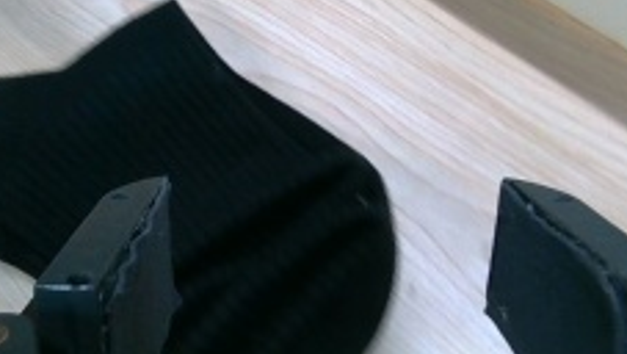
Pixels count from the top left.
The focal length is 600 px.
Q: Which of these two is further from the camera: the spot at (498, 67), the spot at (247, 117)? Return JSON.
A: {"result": "spot at (498, 67)"}
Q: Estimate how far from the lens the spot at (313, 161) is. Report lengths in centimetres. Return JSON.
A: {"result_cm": 18.0}
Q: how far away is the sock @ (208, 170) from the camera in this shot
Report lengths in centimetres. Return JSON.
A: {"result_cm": 17.8}
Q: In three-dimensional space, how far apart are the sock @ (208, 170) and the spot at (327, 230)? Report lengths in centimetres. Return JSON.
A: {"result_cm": 3.9}
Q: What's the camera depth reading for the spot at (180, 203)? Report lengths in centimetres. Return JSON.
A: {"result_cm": 17.5}
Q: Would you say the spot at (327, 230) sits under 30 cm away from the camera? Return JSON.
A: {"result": true}
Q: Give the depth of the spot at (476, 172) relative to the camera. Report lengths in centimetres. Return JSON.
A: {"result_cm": 19.6}
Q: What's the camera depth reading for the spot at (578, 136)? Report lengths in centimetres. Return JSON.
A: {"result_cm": 20.0}
